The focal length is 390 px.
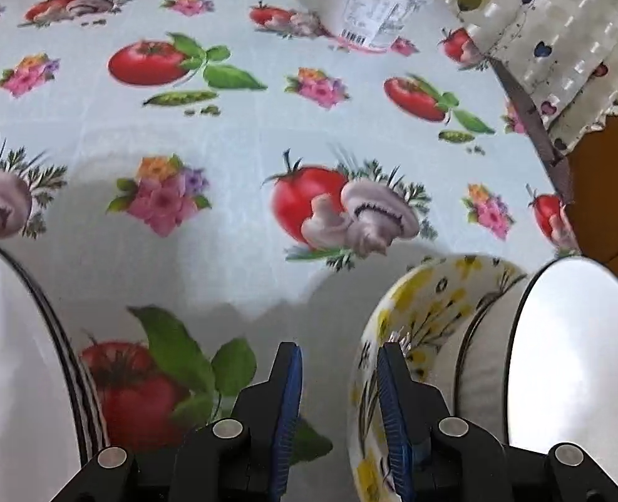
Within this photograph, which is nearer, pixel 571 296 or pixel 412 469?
pixel 412 469

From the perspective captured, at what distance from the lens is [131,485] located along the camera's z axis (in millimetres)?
63

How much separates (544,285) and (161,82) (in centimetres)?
27.5

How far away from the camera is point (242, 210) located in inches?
8.58

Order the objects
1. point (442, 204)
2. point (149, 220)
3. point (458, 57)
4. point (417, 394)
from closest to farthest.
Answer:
point (417, 394)
point (149, 220)
point (442, 204)
point (458, 57)

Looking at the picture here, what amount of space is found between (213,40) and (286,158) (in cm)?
15.5

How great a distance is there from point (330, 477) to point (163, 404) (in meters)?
0.083

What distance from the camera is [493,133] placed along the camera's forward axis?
1.201 feet

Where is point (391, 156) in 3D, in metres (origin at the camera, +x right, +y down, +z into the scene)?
(0.063, -0.073, 0.286)

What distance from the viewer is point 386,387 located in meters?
0.099

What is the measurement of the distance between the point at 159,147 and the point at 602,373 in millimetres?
277

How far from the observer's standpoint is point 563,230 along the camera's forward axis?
12.60 inches

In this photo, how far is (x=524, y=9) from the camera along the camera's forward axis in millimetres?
528

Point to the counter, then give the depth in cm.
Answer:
(226, 138), 24.4 cm

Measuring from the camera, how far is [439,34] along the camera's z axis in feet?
1.415

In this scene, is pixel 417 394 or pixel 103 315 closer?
pixel 417 394

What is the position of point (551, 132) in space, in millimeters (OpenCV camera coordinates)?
(618, -311, 816)

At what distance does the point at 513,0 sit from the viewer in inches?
20.64
